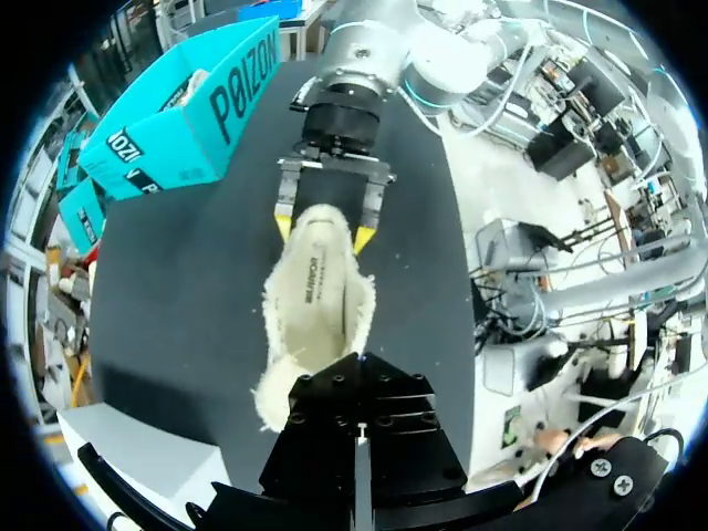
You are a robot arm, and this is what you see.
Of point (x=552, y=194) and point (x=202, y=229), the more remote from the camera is point (x=552, y=194).
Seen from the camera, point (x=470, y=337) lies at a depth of 304 millimeters.
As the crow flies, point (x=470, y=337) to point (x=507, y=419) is 1303 millimeters.
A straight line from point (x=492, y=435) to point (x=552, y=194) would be 2126 millimeters long.
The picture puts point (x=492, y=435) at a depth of 967 millimeters.
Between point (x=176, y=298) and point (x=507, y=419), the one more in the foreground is point (x=176, y=298).
